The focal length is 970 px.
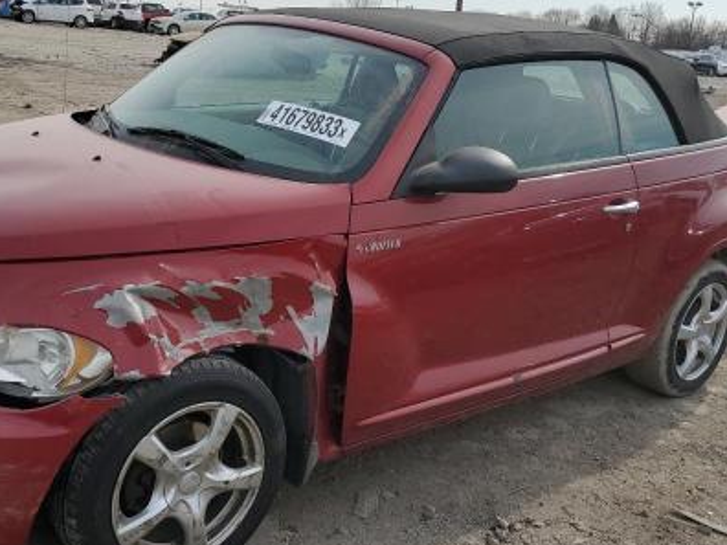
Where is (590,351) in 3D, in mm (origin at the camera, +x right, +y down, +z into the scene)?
(948, 332, 4178)

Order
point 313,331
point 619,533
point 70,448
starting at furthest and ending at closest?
point 619,533, point 313,331, point 70,448

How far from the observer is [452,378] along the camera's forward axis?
3572 mm

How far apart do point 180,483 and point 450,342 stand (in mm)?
1153

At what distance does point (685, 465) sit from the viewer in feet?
14.0

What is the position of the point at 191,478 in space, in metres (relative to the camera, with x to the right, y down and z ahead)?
(-0.51, 0.61, 2.84)

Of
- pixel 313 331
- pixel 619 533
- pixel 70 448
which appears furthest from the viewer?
pixel 619 533

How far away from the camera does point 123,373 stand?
8.47 feet

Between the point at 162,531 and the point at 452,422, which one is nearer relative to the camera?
the point at 162,531

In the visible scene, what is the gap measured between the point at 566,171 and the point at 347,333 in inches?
49.5

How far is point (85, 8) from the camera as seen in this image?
49.2 meters

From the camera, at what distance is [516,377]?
3838 millimetres

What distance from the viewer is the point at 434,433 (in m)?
4.22

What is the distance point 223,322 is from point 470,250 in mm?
1037

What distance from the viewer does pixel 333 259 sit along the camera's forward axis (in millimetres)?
3068

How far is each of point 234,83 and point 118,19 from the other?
50578 mm

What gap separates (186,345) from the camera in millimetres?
2712

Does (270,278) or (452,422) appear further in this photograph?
(452,422)

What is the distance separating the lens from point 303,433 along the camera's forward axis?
3.12m

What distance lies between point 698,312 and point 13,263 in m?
3.47

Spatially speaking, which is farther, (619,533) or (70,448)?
(619,533)

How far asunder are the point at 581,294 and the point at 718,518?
39.1 inches

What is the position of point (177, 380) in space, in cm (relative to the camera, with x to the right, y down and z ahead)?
(-52, 30, 267)
